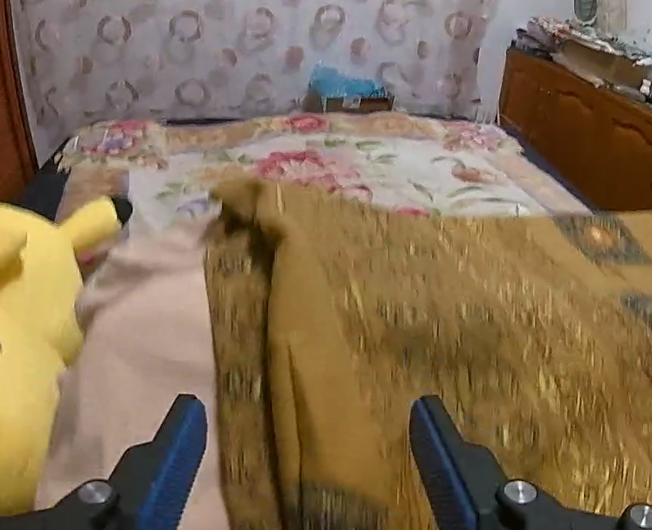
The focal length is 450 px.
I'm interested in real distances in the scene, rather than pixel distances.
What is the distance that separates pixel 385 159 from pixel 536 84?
125.0cm

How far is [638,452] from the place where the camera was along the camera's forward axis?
0.621ft

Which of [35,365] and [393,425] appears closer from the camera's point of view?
[393,425]

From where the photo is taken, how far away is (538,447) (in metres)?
0.191

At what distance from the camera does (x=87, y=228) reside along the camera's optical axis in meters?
0.548

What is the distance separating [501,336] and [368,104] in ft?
5.733

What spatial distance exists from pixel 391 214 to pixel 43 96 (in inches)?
80.17

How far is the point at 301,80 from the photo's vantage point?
1929mm

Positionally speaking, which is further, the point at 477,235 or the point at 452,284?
the point at 477,235

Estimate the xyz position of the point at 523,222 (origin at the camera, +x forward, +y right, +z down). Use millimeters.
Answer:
(372, 177, -40)

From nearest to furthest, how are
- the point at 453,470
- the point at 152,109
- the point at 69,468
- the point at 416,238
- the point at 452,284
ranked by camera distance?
the point at 453,470 → the point at 69,468 → the point at 452,284 → the point at 416,238 → the point at 152,109

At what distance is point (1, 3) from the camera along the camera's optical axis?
70.9 centimetres

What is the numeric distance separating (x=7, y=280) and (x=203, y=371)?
0.355m

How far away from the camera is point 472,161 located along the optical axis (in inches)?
48.84

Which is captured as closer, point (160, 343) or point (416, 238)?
point (160, 343)

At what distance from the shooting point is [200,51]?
1.749 m

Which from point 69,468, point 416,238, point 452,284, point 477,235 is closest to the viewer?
point 69,468

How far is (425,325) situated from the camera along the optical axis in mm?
224

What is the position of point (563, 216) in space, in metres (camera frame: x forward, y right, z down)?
(0.384, 0.228, -0.049)

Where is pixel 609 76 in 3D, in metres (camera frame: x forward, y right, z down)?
(1.421, 1.145, -0.775)

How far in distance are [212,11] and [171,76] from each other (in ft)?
1.135

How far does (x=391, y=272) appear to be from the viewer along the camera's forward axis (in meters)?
0.252

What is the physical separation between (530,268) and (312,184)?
29.81 inches
